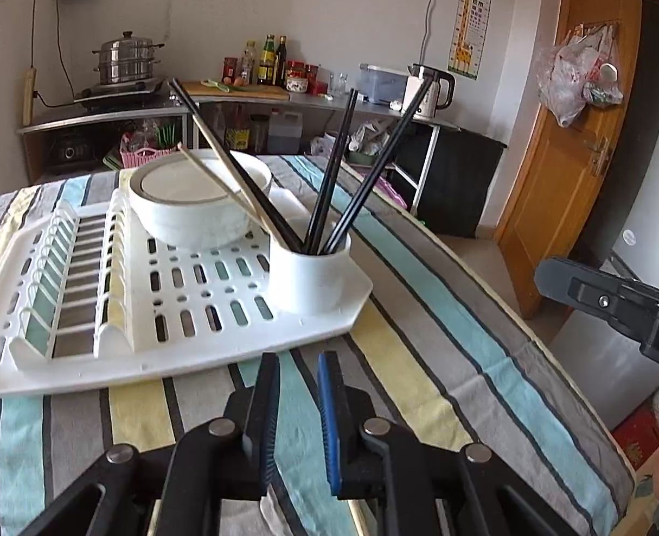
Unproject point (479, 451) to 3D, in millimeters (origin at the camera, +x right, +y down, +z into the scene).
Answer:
(37, 43, 66)

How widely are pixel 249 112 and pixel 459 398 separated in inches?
59.30

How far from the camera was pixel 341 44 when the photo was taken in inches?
54.85

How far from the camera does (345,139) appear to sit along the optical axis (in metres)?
0.31

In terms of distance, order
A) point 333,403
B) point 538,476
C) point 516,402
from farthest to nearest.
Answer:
1. point 516,402
2. point 538,476
3. point 333,403

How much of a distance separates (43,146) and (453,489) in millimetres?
1601

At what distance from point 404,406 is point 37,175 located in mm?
1533

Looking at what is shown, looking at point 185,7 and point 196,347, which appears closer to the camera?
point 196,347

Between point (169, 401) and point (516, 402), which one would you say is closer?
point (169, 401)

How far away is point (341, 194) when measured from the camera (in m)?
0.53

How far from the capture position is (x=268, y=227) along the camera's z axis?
25.3 centimetres

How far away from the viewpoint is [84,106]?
34.54 inches

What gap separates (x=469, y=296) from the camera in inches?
14.67

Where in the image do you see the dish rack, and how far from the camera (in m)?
[172, 353], 0.225 m

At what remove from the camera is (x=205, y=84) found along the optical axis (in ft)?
3.73

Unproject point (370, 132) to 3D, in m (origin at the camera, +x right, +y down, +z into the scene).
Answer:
(0.215, -0.672, 1.559)

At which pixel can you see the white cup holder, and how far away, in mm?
(310, 277), 263 mm

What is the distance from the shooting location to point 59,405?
0.17 meters

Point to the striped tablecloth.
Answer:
[437, 337]

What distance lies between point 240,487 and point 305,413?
16.6 cm
